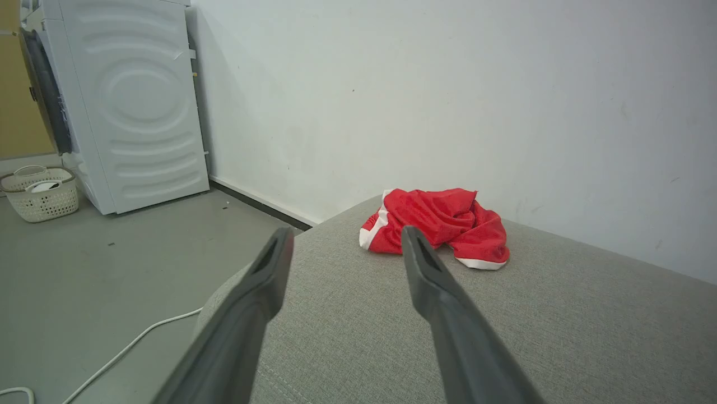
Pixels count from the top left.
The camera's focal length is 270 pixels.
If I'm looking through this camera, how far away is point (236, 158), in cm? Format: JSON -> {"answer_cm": 133.9}
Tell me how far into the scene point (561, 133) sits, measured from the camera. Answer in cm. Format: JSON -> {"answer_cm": 56.3}
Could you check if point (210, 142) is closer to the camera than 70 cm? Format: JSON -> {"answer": false}
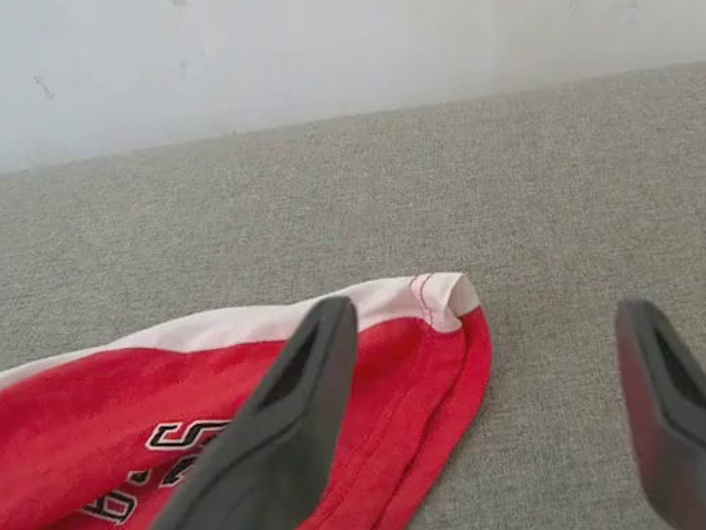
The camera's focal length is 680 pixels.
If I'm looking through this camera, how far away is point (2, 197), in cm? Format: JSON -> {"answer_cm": 44.6}
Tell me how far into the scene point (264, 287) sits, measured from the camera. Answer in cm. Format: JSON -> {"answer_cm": 31.1}
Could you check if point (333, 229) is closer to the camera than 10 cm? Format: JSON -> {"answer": false}
